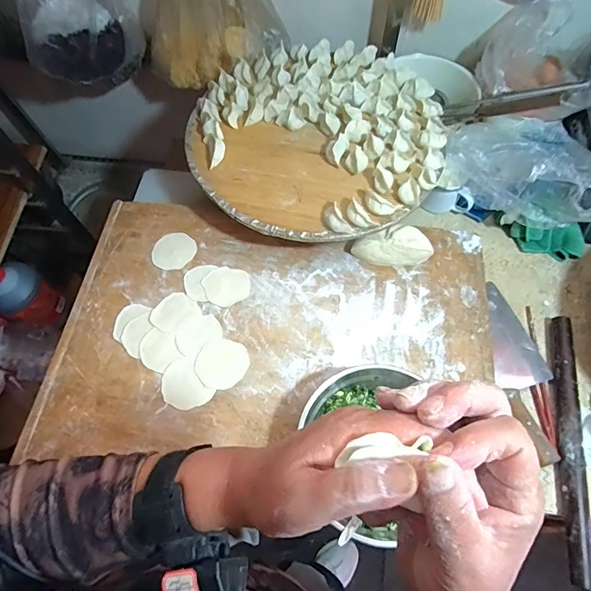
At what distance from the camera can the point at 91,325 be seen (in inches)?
26.84

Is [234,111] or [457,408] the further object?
[234,111]

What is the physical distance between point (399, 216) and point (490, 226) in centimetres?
24.4

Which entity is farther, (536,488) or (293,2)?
(293,2)

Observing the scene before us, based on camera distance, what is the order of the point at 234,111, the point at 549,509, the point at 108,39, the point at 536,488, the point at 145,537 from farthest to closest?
the point at 108,39
the point at 234,111
the point at 549,509
the point at 145,537
the point at 536,488

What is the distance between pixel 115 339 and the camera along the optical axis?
0.672m

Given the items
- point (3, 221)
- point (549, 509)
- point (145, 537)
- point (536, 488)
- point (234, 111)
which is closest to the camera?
point (536, 488)

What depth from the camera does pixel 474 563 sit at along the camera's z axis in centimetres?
20.2

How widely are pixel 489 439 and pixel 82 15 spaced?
1.012m

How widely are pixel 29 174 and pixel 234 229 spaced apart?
0.589m

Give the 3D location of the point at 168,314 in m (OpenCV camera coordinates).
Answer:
(-0.206, 0.031, 0.687)

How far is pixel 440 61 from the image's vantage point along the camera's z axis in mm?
845

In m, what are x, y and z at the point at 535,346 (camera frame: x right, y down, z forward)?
(0.396, 0.083, 0.700)

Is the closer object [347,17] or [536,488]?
[536,488]

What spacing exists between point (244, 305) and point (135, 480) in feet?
1.420

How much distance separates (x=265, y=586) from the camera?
1.274 feet

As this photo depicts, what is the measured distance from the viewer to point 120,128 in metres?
1.279

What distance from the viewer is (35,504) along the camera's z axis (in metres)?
0.288

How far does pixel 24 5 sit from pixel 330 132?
59.7cm

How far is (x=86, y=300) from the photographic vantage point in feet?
2.308

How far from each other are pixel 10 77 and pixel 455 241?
1.219 m

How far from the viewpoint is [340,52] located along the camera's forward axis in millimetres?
839

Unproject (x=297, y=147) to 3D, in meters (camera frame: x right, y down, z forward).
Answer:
(0.004, -0.261, 0.749)
